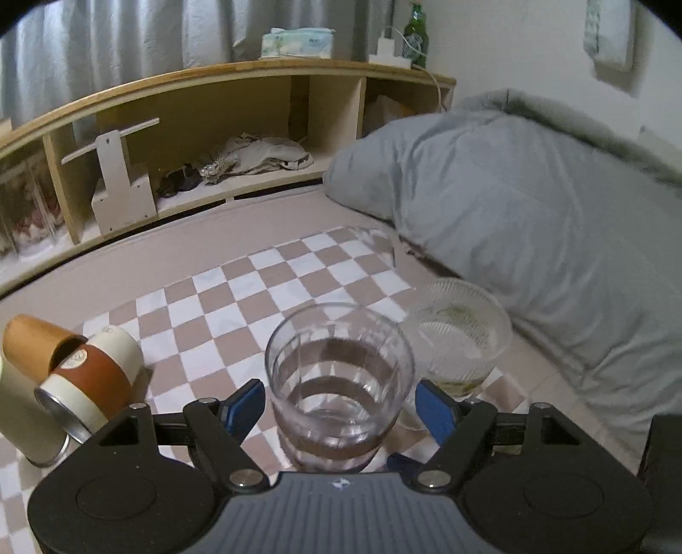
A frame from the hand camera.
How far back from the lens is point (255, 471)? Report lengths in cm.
6.3

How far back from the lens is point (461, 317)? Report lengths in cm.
23.6

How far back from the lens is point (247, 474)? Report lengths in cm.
6.2

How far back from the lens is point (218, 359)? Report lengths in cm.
29.9

